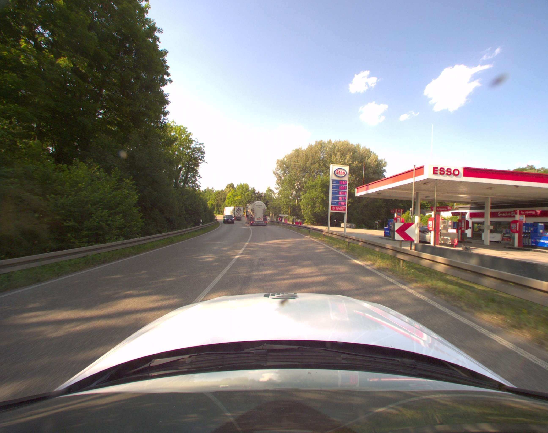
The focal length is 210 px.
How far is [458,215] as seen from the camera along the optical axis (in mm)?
22053

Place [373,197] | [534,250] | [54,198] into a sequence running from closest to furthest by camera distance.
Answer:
1. [54,198]
2. [534,250]
3. [373,197]

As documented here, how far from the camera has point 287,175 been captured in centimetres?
7157

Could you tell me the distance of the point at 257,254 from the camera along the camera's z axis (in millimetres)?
8384

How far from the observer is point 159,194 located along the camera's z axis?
600 inches

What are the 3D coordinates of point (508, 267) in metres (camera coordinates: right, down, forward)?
(7.07, 1.57, 6.29)

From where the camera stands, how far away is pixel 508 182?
544 inches

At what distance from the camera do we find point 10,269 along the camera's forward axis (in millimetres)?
4799

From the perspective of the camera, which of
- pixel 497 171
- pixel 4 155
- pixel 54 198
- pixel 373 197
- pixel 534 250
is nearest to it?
pixel 54 198

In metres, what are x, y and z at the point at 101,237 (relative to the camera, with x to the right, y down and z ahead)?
(-7.69, 0.94, 8.93)

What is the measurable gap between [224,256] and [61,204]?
6662 mm

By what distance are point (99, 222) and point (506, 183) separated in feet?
79.2

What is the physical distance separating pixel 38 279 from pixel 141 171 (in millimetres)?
10888

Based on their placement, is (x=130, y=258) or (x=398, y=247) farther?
(x=398, y=247)

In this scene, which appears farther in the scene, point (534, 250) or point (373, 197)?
point (373, 197)

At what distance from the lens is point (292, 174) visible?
7164 centimetres

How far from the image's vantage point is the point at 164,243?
11355 millimetres

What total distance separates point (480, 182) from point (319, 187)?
151 feet

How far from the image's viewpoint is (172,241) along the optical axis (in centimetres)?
1229

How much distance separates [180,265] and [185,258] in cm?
125

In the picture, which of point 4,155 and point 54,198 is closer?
point 54,198

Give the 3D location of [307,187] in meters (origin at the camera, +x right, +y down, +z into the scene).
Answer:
(9.14, -8.49, 62.57)

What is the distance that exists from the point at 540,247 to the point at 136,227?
27689 mm
